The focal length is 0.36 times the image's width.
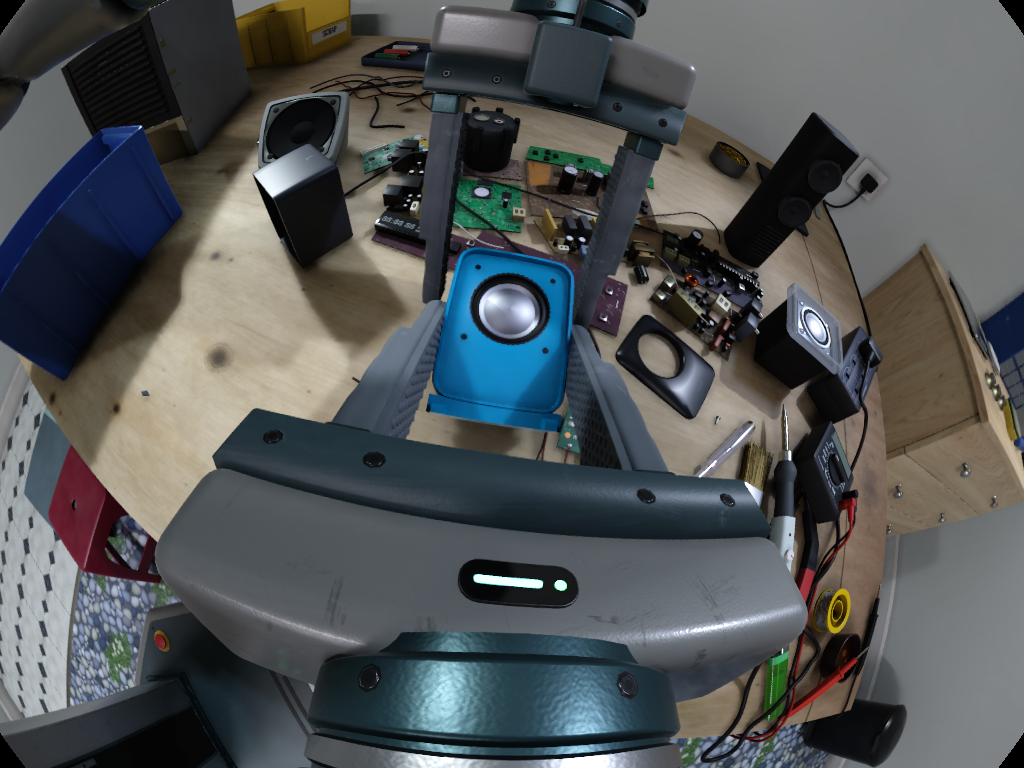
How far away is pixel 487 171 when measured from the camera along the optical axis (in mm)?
333

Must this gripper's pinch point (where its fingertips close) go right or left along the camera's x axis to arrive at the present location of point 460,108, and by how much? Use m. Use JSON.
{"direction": "left", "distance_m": 0.023}

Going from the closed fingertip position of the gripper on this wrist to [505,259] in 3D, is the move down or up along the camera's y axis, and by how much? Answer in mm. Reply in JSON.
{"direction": "up", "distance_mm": 41}

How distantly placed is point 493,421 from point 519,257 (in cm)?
9.3

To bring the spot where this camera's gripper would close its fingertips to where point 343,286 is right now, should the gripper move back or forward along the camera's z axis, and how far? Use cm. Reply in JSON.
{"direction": "forward", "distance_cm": 5.6}

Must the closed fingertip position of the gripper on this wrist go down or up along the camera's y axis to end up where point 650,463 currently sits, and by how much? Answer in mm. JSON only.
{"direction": "down", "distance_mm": 53}

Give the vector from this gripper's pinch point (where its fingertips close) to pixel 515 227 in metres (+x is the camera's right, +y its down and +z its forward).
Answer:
(0.007, -0.108, 0.102)

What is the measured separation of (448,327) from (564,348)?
0.198 ft

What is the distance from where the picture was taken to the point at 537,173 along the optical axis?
347 mm

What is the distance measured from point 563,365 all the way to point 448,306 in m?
0.066

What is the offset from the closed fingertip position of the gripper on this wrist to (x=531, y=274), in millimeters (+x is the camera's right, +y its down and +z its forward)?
(15, -32, -5)

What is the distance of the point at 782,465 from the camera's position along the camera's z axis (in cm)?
23.6

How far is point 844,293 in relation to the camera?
395mm

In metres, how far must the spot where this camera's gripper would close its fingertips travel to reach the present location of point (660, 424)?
0.137

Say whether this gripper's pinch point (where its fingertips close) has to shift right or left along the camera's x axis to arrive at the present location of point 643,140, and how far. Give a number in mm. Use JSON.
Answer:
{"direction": "right", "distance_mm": 72}

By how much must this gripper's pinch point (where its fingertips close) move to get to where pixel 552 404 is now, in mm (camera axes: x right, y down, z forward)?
(24, 39, -23)

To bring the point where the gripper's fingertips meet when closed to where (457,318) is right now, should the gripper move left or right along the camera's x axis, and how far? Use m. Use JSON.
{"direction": "left", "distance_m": 0.024}

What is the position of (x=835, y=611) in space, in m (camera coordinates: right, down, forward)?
(0.299, 0.210, 0.205)

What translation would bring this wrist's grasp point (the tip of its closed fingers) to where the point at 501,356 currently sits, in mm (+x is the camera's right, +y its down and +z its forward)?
(-1, 15, -20)

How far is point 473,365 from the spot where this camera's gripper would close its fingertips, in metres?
0.034
